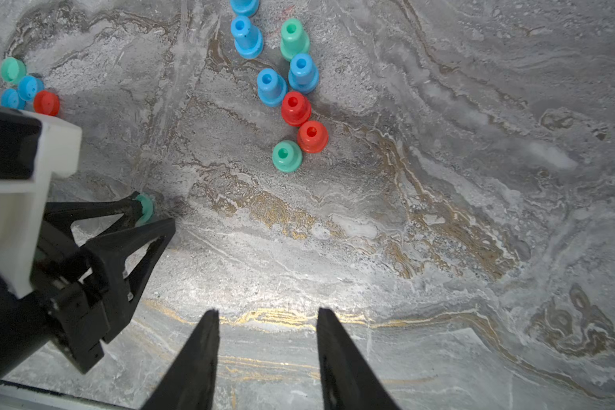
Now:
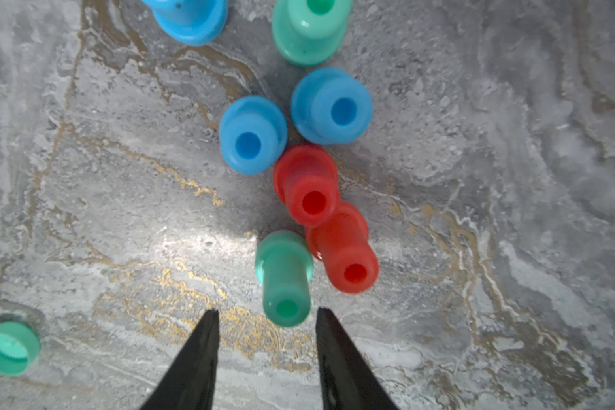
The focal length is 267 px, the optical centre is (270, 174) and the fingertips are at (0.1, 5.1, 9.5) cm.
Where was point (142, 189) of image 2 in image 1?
[221, 124]
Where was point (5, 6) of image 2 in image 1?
[179, 52]
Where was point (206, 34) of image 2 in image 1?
[254, 51]
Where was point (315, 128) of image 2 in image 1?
[297, 81]
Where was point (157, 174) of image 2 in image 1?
[228, 117]
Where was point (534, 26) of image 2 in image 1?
[398, 38]
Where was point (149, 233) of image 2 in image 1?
[222, 147]
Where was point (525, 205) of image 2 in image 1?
[419, 124]
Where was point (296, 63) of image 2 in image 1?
[288, 59]
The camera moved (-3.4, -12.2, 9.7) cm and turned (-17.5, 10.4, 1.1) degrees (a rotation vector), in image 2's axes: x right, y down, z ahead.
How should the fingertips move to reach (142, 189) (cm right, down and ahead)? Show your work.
Same point in image 1: (221, 124)
Lens distortion: small
Without the rotation = (221, 124) rotated by (17.5, -10.4, -1.1) degrees = (157, 27)
Parallax in y = 27 − 189 = -162 px
Pixels from centre = 27 − 174 = -147 px
Depth = (focal length × move down − pixels from centre × move ahead) ÷ parallax = (267 × (-12.2) − (-147) × 9.7) ÷ (-162) = (-3257.4 − (-1425.9)) ÷ (-162) = -1831.5 ÷ (-162) = 11.3 cm
Right of the camera = (x − centre x) × depth ÷ focal length = (142 − 270) × 11.3 ÷ 267 = -5.4 cm
Down from the camera = (y − centre y) × depth ÷ focal length = (189 − 174) × 11.3 ÷ 267 = 0.6 cm
Offset = (right, down, depth) − fingertips = (-5.4, 0.6, 11.3) − (0.1, 5.1, 9.5) = (-5.5, -4.5, 1.8) cm
Between the fingers? no
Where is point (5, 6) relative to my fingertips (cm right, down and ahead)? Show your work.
Same point in image 1: (179, 52)
Lens distortion: small, but non-square pixels can throw off triangulation
Depth by eye ≈ 10.3 cm
Right of the camera ≈ -10.3 cm
Down from the camera ≈ -6.1 cm
Offset = (right, down, depth) − fingertips = (-10.3, -6.1, 10.3) − (0.1, 5.1, 9.5) = (-10.4, -11.2, 0.8) cm
Between the fingers? no
